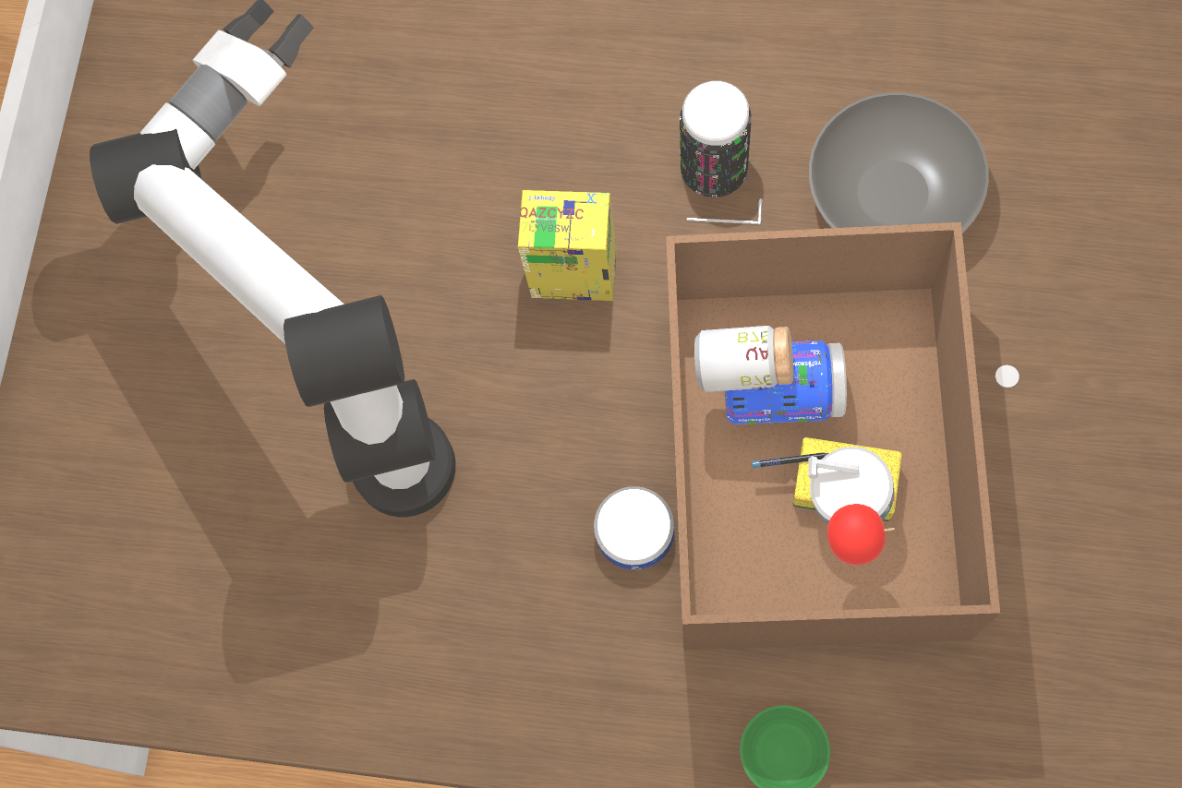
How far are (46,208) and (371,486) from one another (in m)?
0.539

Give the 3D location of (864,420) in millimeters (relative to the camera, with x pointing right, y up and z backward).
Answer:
(298, -29, -1773)

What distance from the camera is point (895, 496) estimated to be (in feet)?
5.599

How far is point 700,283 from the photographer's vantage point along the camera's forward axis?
5.841 feet

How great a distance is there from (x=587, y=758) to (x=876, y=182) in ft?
2.365

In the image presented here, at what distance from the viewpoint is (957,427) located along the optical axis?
1.682 meters

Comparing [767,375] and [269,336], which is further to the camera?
[269,336]

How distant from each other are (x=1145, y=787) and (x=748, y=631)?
0.438 meters

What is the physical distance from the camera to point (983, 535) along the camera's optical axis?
1559 mm

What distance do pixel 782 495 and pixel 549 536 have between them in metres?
0.255

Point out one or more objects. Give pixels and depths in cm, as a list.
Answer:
- jar [743, 358]: 164.4 cm
- coin [1007, 376]: 177.8 cm

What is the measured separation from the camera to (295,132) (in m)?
1.922

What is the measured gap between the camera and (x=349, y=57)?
194.7cm

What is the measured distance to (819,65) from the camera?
190.5cm

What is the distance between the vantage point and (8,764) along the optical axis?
2.471 meters

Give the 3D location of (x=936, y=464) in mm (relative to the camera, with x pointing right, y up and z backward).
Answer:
(372, -76, -1753)

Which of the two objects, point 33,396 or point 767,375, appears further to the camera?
point 33,396
